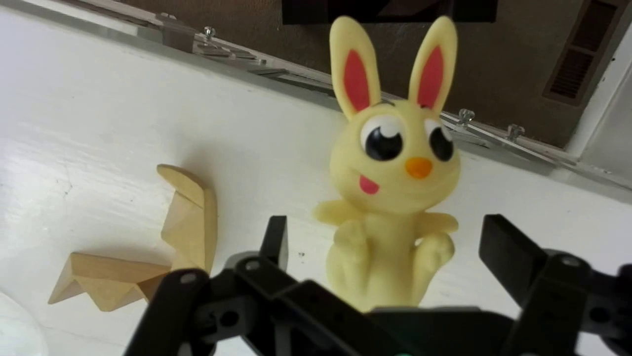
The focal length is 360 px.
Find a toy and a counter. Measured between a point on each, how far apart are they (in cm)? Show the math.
Toy: pixel (395, 173), depth ≈ 13.8 cm
Counter: pixel (98, 123), depth ≈ 18.6 cm
Difference in the image plane ≈ 14.5 cm
Depth difference = 18.6 - 13.8 = 4.8 cm
Total distance = sqrt(difference in the image plane^2 + depth difference^2) = sqrt(14.5^2 + 4.8^2) = 15.3 cm
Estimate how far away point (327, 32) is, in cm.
111.7
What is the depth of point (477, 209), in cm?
19.4
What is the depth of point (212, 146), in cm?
18.8
